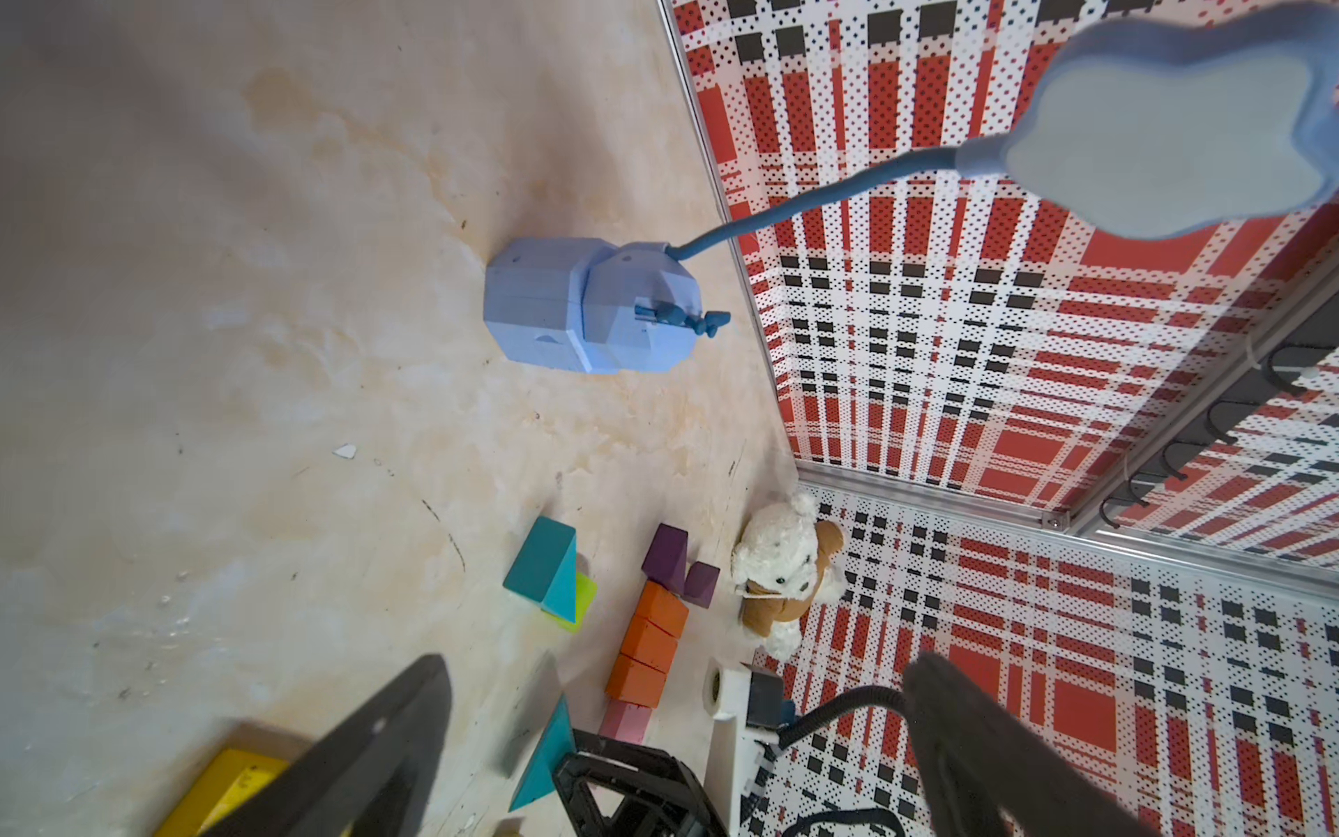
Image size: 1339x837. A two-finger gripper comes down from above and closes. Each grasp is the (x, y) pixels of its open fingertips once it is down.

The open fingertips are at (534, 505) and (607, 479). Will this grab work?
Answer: No

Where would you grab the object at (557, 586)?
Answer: [[514, 630], [550, 497]]

